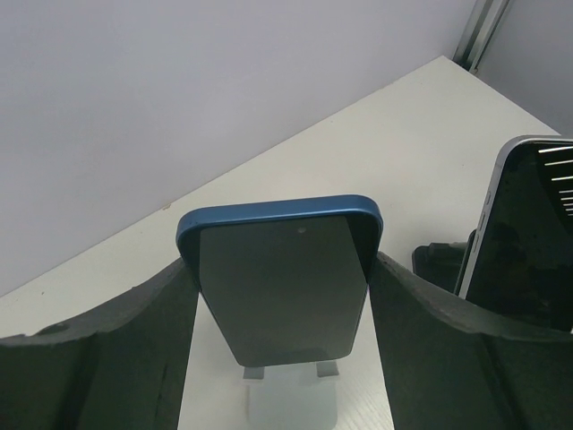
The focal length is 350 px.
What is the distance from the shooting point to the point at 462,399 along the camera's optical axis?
7.0cm

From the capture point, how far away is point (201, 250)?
12.0 centimetres

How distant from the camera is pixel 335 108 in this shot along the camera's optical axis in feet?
1.35

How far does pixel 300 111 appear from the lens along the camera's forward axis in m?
0.38

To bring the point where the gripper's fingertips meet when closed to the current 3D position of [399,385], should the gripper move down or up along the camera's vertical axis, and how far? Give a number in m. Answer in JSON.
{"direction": "down", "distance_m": 0.034}

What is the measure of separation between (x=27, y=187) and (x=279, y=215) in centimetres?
25.5

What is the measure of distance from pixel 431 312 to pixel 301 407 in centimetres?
22.0

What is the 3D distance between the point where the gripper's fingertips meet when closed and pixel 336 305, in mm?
33

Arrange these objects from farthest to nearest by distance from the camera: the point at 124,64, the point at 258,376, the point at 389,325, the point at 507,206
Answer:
the point at 258,376 → the point at 124,64 → the point at 507,206 → the point at 389,325

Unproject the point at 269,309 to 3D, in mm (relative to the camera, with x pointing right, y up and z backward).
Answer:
(-8, -40, -157)

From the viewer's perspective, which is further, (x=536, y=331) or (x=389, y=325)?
(x=389, y=325)

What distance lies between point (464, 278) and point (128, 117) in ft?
0.88

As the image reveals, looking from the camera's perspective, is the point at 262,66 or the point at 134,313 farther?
the point at 262,66

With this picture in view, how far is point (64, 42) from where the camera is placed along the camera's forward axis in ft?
0.70

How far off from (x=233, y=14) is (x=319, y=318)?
231mm

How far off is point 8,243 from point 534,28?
23.26 inches

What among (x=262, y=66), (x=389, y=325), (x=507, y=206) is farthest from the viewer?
(x=262, y=66)

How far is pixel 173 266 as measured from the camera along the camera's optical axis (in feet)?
0.42

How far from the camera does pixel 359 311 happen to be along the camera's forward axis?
0.541 ft

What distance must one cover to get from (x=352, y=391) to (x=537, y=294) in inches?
5.79

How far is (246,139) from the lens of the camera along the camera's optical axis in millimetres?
365

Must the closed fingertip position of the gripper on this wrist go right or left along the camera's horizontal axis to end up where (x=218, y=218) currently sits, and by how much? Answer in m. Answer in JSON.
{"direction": "left", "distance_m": 0.021}

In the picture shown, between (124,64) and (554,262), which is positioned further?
(124,64)

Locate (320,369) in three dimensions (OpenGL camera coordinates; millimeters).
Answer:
(26, -120, -279)

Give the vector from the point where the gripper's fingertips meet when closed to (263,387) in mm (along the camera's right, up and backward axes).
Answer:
(-17, -115, -125)

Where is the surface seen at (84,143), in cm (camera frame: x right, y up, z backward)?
(-15.8, 5.9, -26.9)

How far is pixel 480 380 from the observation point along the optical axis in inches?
2.49
